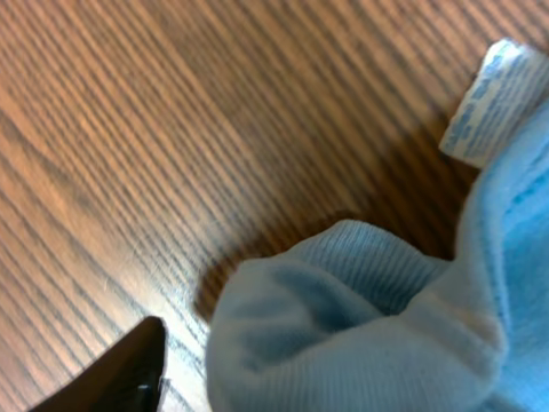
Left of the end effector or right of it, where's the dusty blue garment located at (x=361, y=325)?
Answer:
right
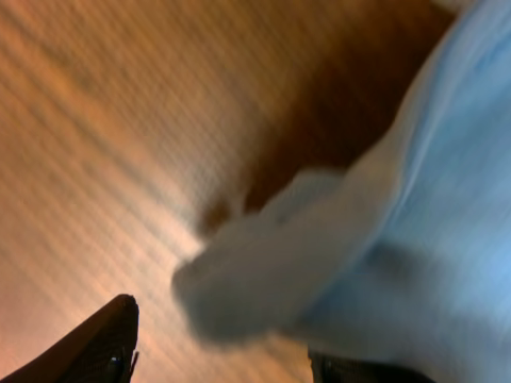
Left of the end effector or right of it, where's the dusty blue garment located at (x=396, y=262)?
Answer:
right
